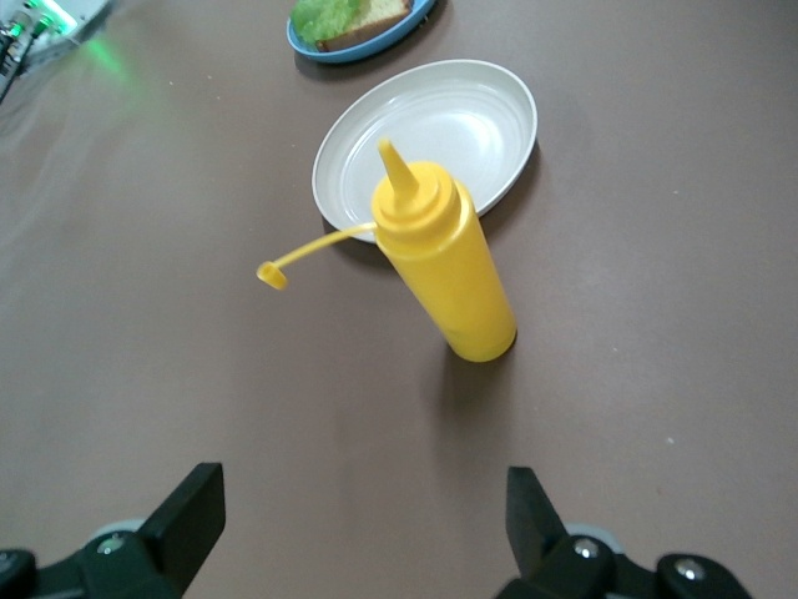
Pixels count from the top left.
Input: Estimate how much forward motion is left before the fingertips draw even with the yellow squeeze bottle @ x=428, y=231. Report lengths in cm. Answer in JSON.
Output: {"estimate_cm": 4.7}
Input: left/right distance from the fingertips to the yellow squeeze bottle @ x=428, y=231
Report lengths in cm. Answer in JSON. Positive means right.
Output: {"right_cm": 2.2}
